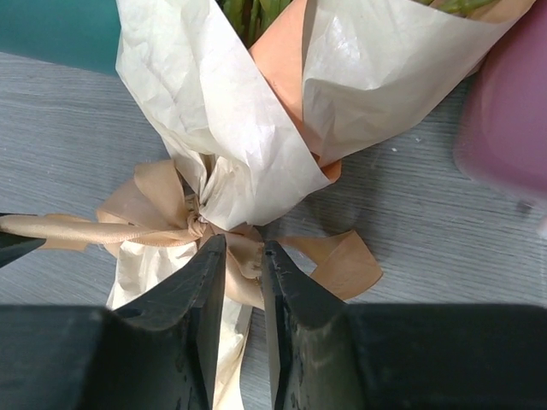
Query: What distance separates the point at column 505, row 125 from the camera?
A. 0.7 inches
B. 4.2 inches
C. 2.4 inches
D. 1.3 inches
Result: B.
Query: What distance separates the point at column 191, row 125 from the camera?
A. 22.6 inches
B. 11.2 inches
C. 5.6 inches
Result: C.
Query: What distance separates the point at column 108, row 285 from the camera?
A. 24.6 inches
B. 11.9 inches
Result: B.
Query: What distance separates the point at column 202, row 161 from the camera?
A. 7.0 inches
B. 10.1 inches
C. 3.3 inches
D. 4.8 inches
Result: A.
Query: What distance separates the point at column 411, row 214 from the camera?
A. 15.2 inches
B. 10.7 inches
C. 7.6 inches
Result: C.
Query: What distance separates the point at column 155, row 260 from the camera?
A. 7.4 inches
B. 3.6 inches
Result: A.
